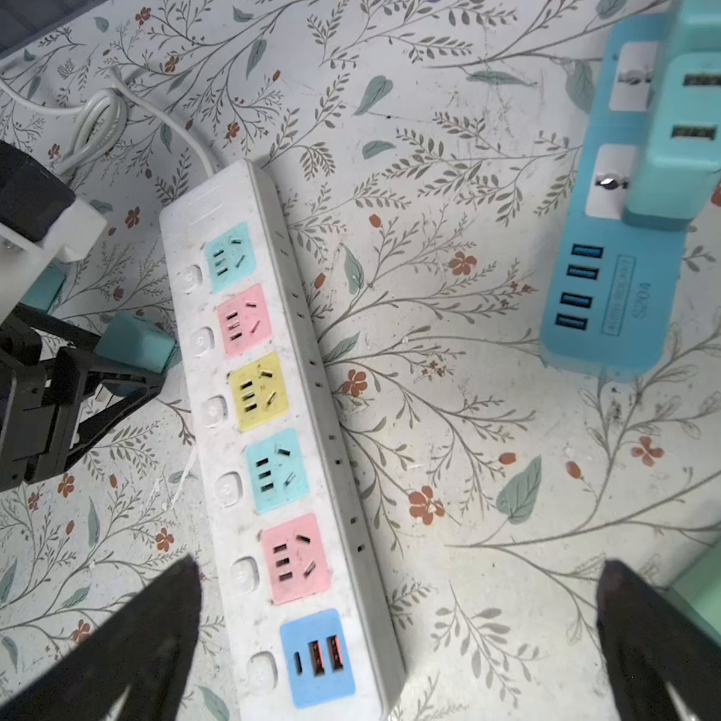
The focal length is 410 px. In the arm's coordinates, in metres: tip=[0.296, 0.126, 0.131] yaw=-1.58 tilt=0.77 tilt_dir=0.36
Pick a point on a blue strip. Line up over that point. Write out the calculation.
Blue strip: pixel (617, 249)
Where the gripper would land: (474, 513)
Error right in the image ≈ 0.073 m
Error up in the image ≈ 0.109 m
Image right, in the arm's axes = (cos(yaw), sin(yaw)) = (cos(-1.58), sin(-1.58)) = (-0.009, -1.000)
Image up, in the arm's axes = (-sin(yaw), cos(yaw)) = (1.000, -0.009)
Move = error right × image right + error up × image up = 0.073 × (-0.009, -1.000) + 0.109 × (1.000, -0.009) = (0.108, -0.074) m
New position = tip + move = (0.296, 0.126) + (0.108, -0.074) = (0.404, 0.052) m
Distance to move = √(0.108² + (-0.074)²) = 0.131 m
Lined up before moving (within 0.02 m)? 0.131 ≥ 0.02, so no
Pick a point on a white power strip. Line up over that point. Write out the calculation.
White power strip: pixel (275, 430)
Where the gripper would land: (474, 513)
Error right in the image ≈ -0.100 m
Error up in the image ≈ 0.040 m
Image right, in the arm's axes = (cos(yaw), sin(yaw)) = (cos(-1.58), sin(-1.58)) = (-0.009, -1.000)
Image up, in the arm's axes = (-sin(yaw), cos(yaw)) = (1.000, -0.009)
Move = error right × image right + error up × image up = -0.100 × (-0.009, -1.000) + 0.040 × (1.000, -0.009) = (0.041, 0.100) m
New position = tip + move = (0.296, 0.126) + (0.041, 0.100) = (0.337, 0.226) m
Distance to move = √(0.041² + 0.100²) = 0.108 m
Lined up before moving (within 0.02 m)? 0.108 ≥ 0.02, so no
